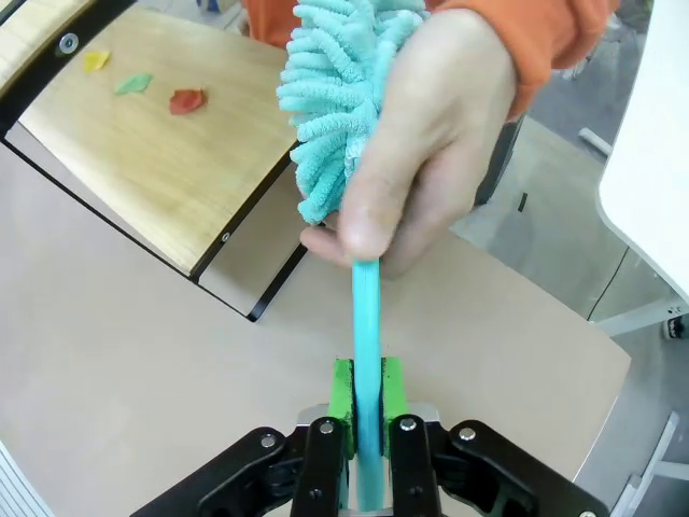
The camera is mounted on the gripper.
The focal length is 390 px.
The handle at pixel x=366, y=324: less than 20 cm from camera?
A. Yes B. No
A
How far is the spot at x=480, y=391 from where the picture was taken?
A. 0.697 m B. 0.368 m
B
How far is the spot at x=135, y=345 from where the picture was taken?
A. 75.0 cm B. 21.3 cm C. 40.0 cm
C
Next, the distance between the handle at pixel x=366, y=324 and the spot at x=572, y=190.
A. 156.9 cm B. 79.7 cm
A
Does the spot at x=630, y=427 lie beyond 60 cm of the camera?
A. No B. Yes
B
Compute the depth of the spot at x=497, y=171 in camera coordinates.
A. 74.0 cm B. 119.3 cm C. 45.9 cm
B
